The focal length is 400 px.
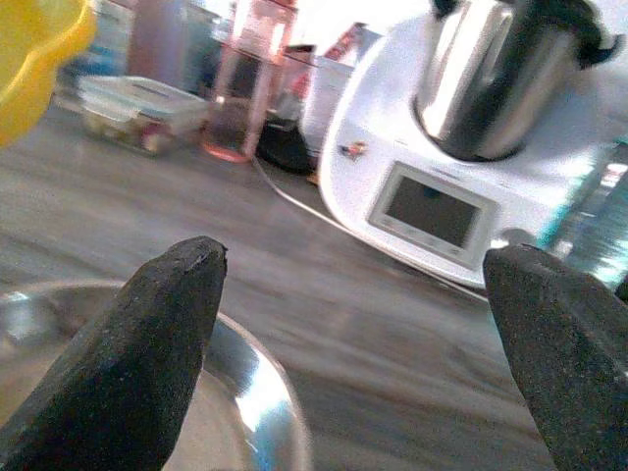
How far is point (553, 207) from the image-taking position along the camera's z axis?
0.425 m

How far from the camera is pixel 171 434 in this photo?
7.1cm

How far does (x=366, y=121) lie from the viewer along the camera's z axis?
462 millimetres

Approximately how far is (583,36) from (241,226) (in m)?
0.392

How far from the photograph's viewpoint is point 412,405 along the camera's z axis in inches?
9.67

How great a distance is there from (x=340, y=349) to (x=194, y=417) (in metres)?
0.117

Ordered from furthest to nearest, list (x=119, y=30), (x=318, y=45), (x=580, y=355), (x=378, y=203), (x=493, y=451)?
(x=318, y=45)
(x=119, y=30)
(x=378, y=203)
(x=493, y=451)
(x=580, y=355)

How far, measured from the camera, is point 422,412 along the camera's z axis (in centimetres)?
24.4

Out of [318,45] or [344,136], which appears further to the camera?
[318,45]

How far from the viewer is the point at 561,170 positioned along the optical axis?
447 mm

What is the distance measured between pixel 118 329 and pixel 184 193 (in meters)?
0.362

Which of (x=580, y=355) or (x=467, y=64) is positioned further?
(x=467, y=64)

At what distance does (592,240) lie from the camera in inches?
12.76

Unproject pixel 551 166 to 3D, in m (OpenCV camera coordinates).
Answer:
(0.270, -0.070, 0.450)

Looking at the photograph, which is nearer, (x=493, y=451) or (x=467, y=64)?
(x=493, y=451)

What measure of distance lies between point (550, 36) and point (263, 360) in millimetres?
408

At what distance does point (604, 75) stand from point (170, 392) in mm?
580

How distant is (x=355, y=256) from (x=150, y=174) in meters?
0.232

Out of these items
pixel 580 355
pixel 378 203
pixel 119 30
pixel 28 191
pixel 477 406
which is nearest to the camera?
pixel 580 355

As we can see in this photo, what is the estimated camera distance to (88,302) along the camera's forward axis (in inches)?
7.20

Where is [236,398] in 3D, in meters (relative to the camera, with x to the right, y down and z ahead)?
(-0.036, 0.080, 0.183)

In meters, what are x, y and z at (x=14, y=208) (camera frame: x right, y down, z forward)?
(-0.215, -0.013, 0.282)

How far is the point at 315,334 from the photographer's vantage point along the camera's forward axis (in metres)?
0.275
